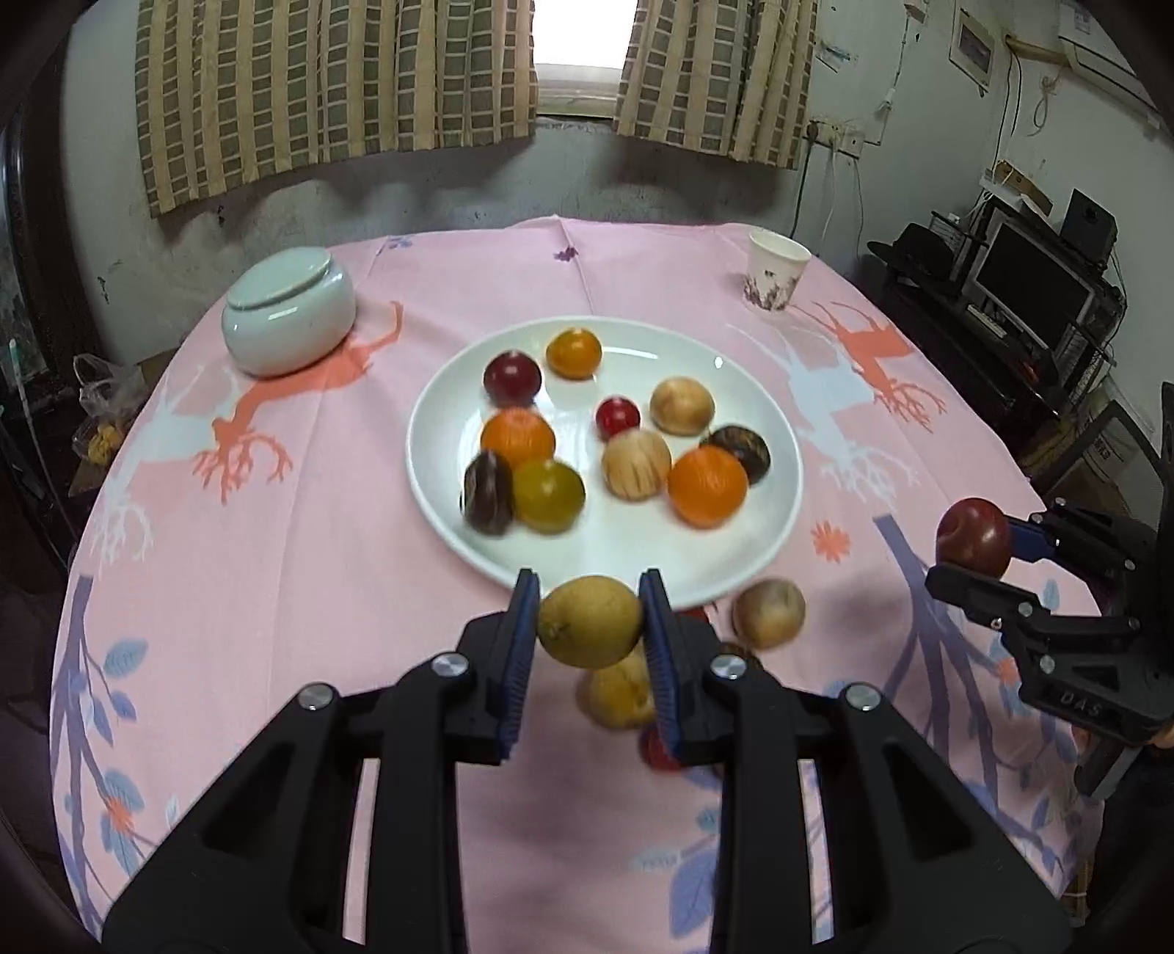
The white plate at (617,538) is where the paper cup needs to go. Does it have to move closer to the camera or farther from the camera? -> closer
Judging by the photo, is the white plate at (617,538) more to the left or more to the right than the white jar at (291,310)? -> right
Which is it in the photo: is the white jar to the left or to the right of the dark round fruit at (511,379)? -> left
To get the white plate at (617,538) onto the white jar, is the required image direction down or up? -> up
